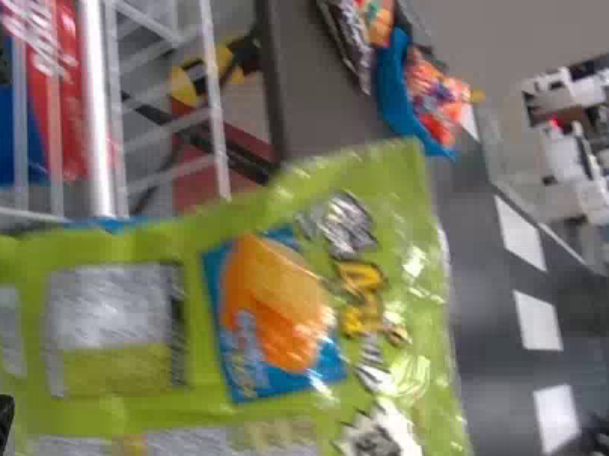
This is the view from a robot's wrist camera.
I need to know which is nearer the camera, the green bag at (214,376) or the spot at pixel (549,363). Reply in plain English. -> The green bag at (214,376) is closer to the camera.
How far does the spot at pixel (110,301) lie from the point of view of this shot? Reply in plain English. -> It's about 24.6 cm away.
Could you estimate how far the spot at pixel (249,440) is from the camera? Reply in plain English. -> That's 23.7 cm.
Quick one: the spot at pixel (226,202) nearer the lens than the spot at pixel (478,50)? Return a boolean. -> true
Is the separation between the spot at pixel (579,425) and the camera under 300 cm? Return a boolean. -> false
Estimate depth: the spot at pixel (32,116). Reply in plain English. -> Depth: 35.8 cm.
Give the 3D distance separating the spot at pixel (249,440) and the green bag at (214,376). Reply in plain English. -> Roughly 2.9 cm in a straight line.
